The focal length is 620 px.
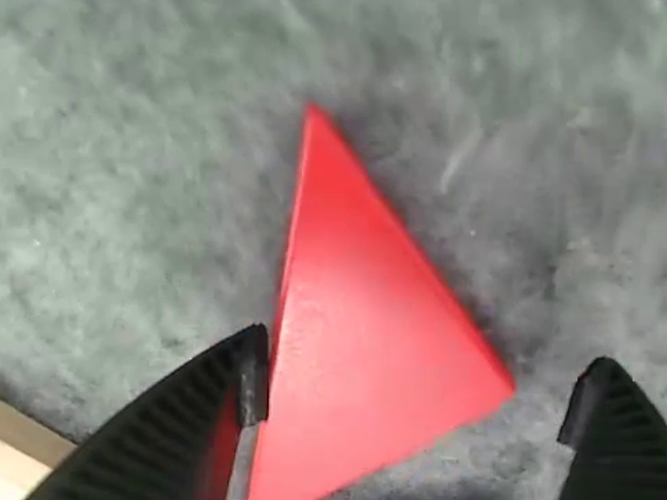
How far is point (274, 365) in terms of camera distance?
0.121m

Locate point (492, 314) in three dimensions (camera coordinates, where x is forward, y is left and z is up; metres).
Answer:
(0.123, -0.030, -0.012)

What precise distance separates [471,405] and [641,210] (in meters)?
0.047

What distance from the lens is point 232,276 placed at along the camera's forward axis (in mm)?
120

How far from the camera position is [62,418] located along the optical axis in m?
0.136

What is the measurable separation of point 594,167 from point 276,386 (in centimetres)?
7.0

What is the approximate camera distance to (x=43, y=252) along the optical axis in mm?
118

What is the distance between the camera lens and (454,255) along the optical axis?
117mm

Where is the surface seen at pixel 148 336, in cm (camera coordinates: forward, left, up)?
(12.6, 3.8, -1.8)

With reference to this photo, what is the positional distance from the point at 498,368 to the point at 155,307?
0.067 meters

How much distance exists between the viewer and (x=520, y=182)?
0.110 meters

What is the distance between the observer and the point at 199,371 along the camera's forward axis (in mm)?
105

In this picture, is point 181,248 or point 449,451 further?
point 449,451

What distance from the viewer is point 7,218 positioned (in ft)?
0.377

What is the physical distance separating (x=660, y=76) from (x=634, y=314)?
4.5 centimetres

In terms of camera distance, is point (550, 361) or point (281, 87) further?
point (550, 361)

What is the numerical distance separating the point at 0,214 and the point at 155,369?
0.143ft

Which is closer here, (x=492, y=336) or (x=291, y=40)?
(x=291, y=40)

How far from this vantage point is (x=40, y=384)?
13.2cm

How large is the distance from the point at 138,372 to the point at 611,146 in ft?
0.327

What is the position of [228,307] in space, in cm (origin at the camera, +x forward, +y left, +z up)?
(12.3, 2.1, -1.1)
